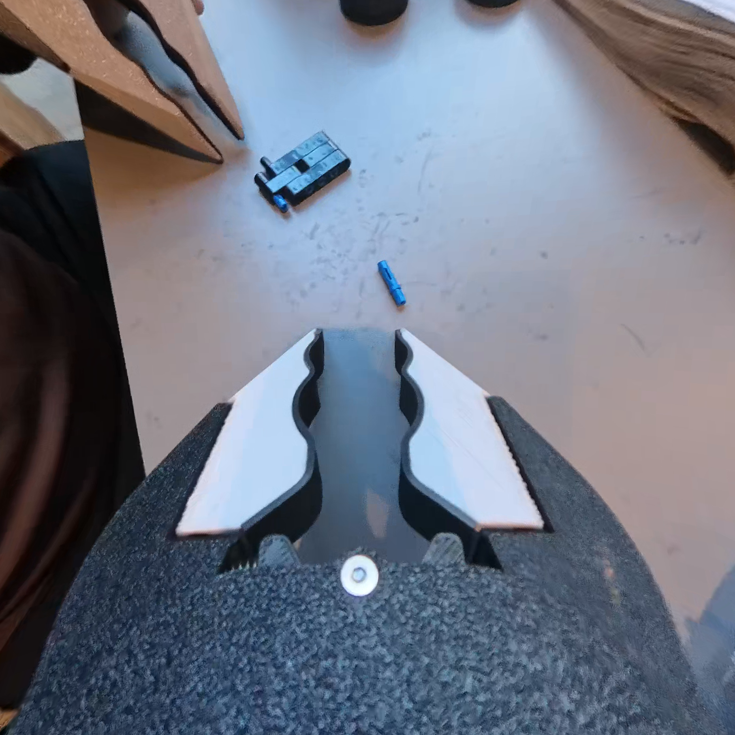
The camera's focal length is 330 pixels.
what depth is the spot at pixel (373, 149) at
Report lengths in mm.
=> 179mm
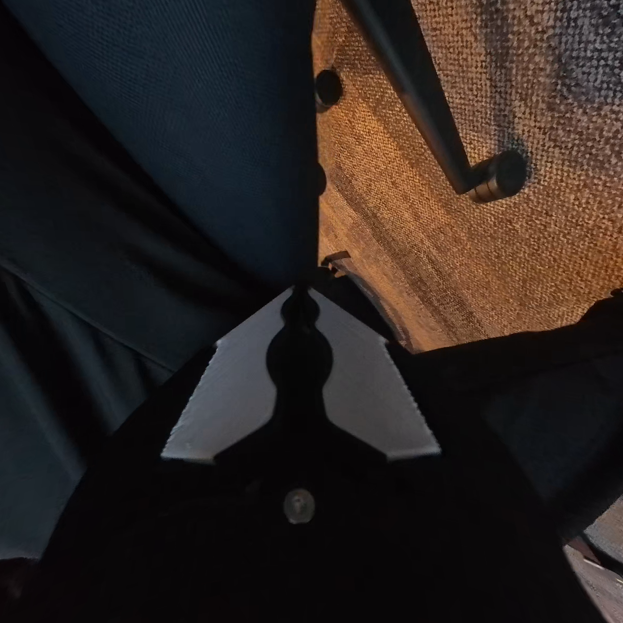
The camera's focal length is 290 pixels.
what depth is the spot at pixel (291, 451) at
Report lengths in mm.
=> 95mm
